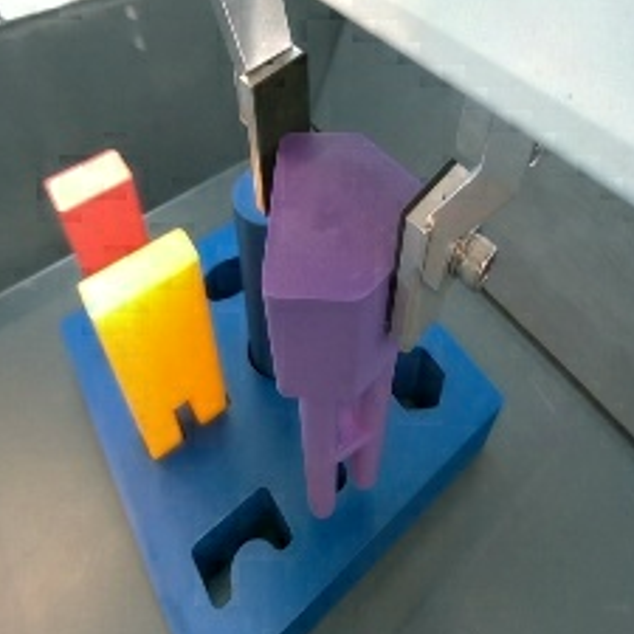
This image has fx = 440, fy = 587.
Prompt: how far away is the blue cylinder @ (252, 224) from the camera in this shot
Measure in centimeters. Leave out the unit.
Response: 22.8

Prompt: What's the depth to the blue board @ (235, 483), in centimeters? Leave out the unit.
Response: 26.5

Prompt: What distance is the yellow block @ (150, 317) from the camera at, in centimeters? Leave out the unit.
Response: 21.3

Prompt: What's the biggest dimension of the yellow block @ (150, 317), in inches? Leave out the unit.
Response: 3.9

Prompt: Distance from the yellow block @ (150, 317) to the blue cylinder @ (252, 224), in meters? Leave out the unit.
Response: 0.061

